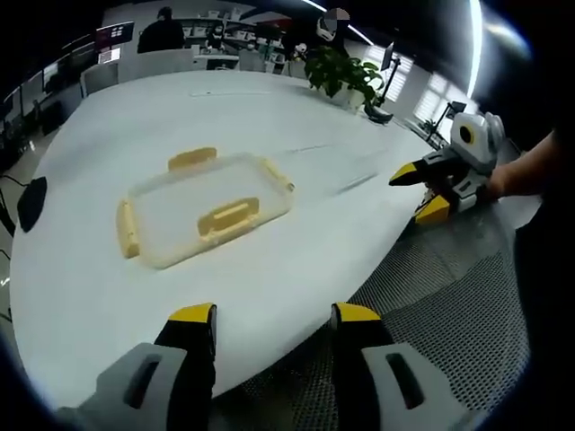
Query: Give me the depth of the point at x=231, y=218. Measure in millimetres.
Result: about 159mm
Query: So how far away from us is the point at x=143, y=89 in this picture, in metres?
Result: about 0.438m
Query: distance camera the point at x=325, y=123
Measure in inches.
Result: about 19.3in
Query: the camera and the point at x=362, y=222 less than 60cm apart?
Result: yes
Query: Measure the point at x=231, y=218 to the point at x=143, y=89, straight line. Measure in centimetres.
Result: about 72.7cm
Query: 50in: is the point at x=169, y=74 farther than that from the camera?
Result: no
